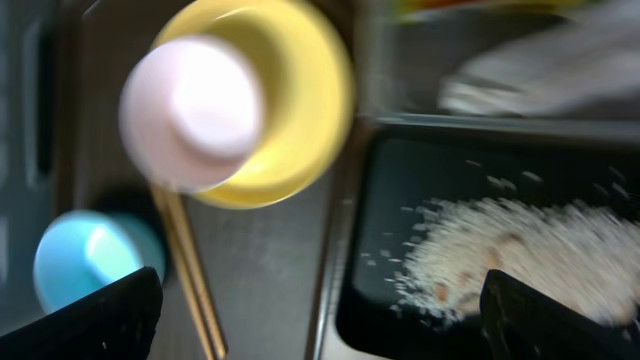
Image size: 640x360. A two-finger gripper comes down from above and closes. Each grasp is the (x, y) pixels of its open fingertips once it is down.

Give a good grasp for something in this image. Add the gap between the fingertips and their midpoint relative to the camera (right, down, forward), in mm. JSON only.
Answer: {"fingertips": [[225, 155], [226, 195]], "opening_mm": 37, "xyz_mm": [-81, -3, 290]}

